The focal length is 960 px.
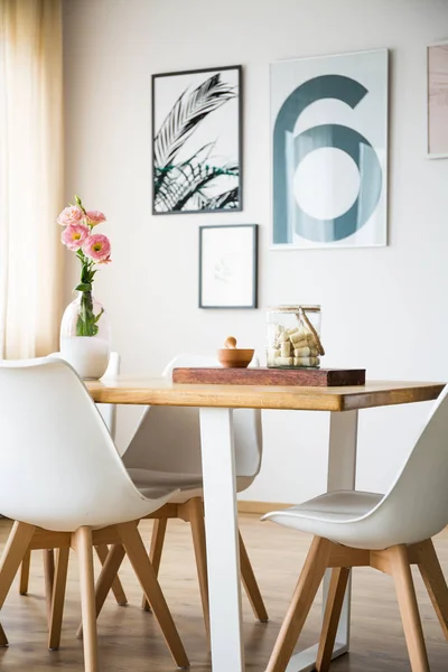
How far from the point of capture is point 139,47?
16.0 ft

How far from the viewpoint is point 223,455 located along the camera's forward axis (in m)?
1.99

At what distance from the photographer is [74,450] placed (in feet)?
6.76

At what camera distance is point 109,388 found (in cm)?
209

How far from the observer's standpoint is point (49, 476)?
2.08m

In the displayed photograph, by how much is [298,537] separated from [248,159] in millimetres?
1819

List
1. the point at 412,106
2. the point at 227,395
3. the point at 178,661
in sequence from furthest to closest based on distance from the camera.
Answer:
1. the point at 412,106
2. the point at 178,661
3. the point at 227,395

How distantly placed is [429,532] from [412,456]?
0.78ft

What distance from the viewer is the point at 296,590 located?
6.56 feet

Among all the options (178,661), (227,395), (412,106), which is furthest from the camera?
(412,106)

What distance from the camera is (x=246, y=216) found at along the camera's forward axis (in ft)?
15.3

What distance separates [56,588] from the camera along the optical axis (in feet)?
8.48

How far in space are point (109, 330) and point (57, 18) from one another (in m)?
2.86

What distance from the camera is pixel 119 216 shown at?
493 cm

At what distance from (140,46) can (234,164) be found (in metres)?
0.82

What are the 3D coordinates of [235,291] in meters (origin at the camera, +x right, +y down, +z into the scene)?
(0.06, -0.21, 4.68)

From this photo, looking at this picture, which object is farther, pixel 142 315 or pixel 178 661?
pixel 142 315

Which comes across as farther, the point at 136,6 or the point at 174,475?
the point at 136,6

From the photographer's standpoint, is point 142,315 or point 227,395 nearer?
point 227,395

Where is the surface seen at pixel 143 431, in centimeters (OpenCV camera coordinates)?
(-24, 29, 289)

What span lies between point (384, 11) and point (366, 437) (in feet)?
6.38

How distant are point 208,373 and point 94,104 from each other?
10.2ft

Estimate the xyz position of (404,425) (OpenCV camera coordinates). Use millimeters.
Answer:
(820, 403, 4371)
